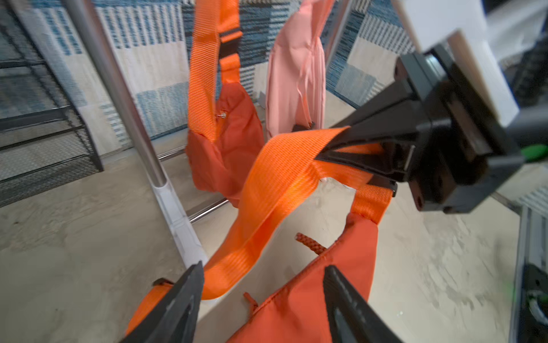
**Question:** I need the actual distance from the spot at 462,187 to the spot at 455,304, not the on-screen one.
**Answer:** 383 mm

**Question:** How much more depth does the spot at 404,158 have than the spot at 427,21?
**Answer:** 60 mm

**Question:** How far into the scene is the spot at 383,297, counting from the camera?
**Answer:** 326 mm

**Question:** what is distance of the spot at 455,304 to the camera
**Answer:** 338 mm

